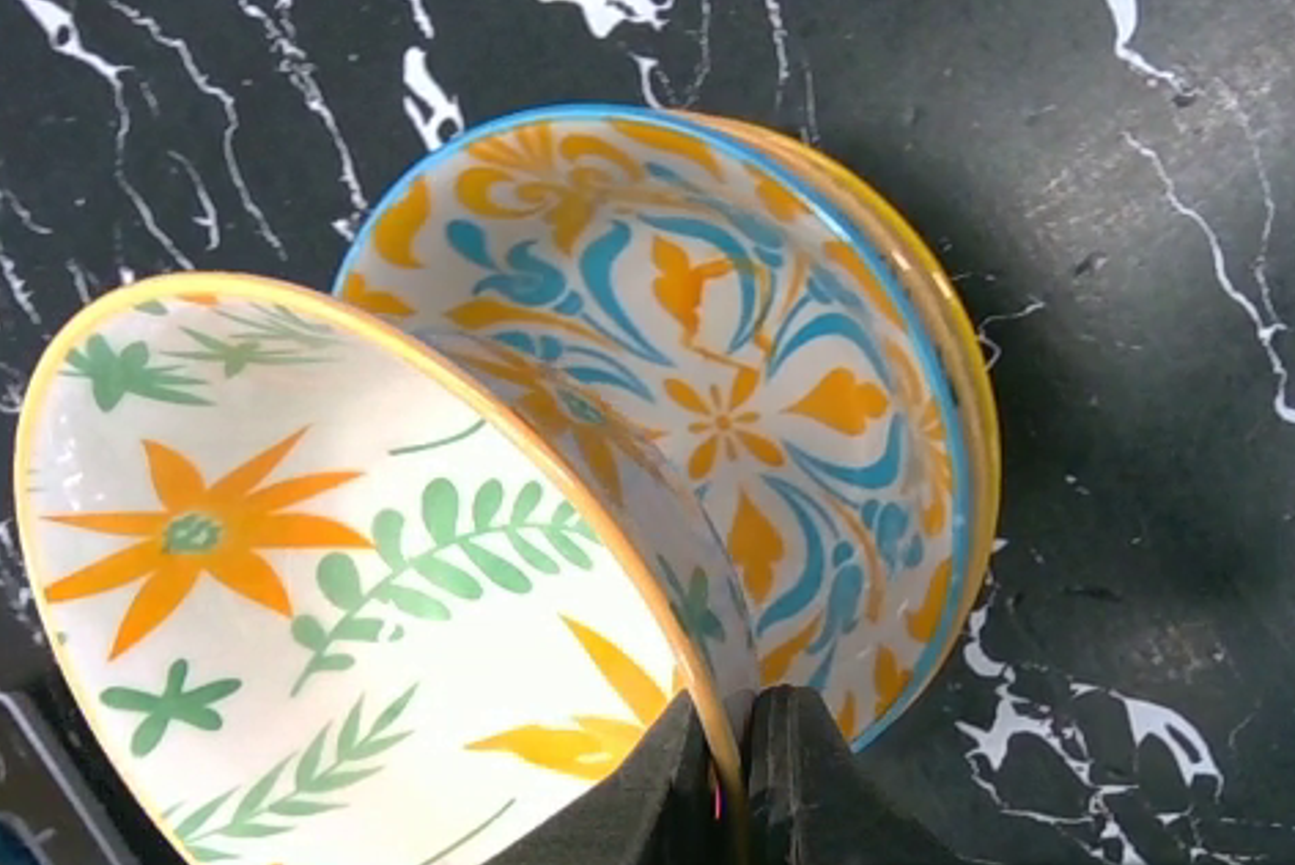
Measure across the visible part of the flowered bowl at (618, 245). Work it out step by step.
Physical size ≈ 10.4 cm
Edges: (463, 138), (959, 592)
Apparent size = √((959 − 463)² + (592 − 138)²) = 672 px
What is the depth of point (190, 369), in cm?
14.4
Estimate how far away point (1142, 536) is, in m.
0.23
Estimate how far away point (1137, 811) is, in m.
0.25
